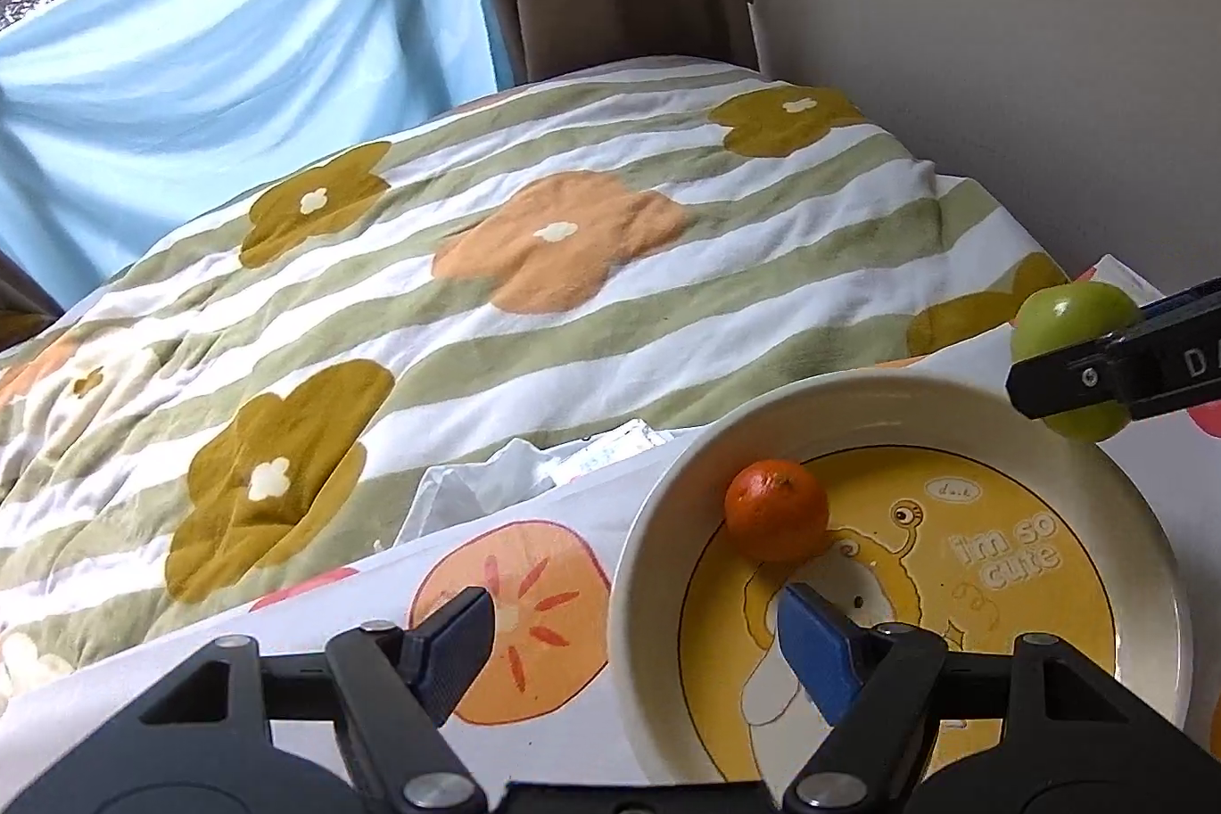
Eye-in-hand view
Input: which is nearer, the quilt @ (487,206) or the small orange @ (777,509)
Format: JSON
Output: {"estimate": "small orange"}
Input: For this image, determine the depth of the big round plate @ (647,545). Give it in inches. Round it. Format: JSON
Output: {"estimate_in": 9}
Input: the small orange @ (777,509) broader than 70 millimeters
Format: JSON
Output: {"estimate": false}
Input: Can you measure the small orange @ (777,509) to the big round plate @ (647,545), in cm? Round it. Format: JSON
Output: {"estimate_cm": 5}
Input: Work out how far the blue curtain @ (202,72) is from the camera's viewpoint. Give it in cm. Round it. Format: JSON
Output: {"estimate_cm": 98}
